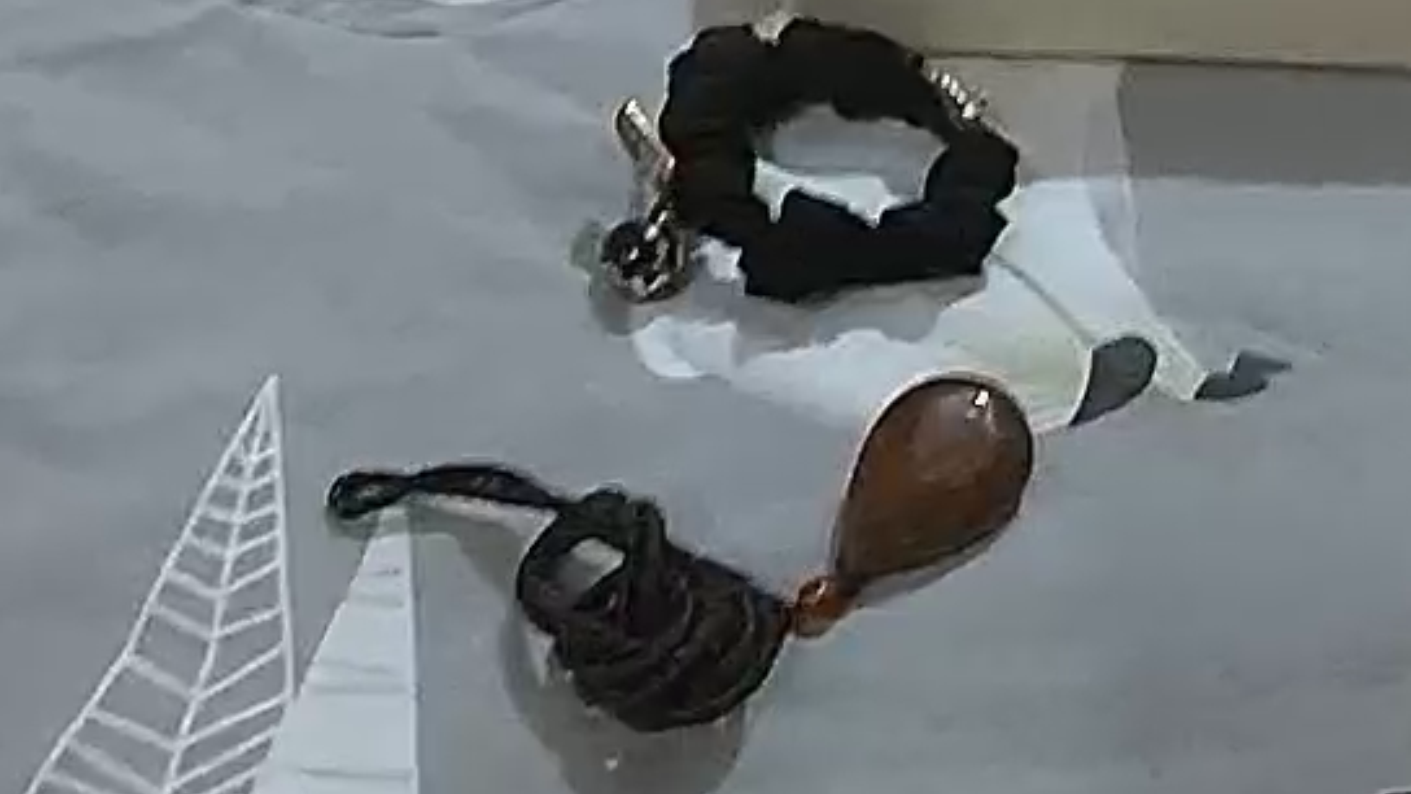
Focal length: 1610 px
- Which image half, right or left, should the arm drop a lid in so it shares a side with the brown pendant?
A: right
B: left
- A
- If this photo were rotated 180 degrees, would the brown pendant end up right of centre?
A: yes
B: no
- B
- To drag a selection box from the center of the brown pendant to the center of the black scrunchie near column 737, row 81 in top-origin pixel coordinates, would the y displacement be positive or negative?
A: positive
B: negative
- B
